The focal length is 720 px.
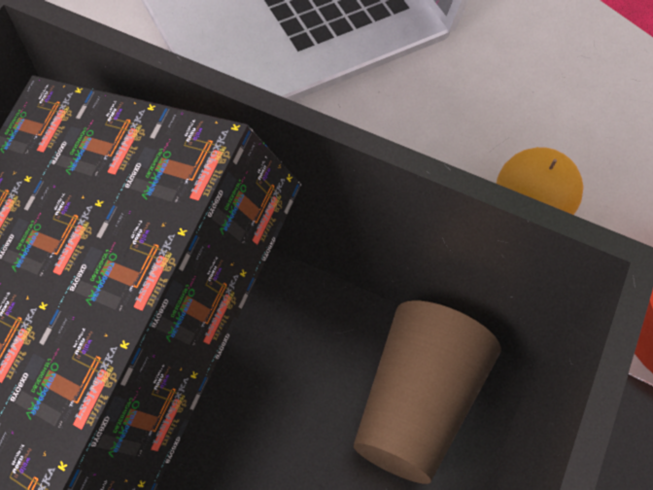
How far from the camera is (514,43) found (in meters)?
0.642

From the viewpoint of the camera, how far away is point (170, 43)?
614 millimetres

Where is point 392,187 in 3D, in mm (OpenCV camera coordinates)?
(36, -32, 396)

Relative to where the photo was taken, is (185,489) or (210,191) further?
(185,489)

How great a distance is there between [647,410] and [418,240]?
20.6 centimetres

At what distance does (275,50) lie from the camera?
0.614 meters

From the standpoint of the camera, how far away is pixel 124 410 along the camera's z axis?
30.7 centimetres

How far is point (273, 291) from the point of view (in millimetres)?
524

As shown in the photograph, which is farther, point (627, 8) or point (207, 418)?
point (627, 8)

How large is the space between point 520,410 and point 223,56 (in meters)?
0.368

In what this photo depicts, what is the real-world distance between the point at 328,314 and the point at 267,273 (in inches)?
2.16

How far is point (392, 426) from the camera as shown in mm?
422

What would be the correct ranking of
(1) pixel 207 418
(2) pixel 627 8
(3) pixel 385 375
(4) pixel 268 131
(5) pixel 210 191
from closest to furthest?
(5) pixel 210 191 → (4) pixel 268 131 → (3) pixel 385 375 → (1) pixel 207 418 → (2) pixel 627 8

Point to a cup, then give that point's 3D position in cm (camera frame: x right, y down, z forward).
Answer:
(424, 388), at (5.8, 8.5, 42.8)

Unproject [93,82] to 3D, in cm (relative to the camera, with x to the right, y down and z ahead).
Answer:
(-14.4, -10.1, 44.8)

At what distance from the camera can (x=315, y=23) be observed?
627mm

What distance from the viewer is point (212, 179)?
32.1cm

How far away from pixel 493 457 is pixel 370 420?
10.0 centimetres
